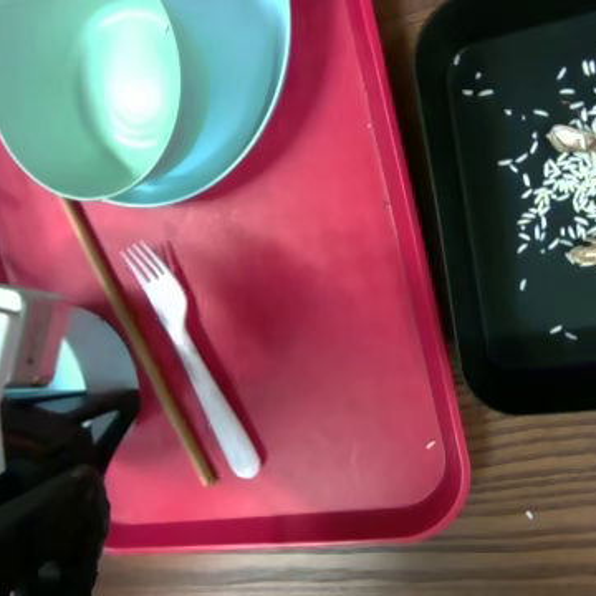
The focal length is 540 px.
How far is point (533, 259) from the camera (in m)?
0.271
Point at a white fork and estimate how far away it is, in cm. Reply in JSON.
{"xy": [168, 298], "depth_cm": 32.9}
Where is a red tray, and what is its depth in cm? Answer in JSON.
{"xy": [297, 245], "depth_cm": 30.5}
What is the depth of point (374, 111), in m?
0.277
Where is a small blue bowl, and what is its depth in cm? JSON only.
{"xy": [230, 32], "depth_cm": 28.2}
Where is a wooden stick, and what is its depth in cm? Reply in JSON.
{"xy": [179, 424], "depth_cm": 34.6}
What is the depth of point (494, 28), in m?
0.250
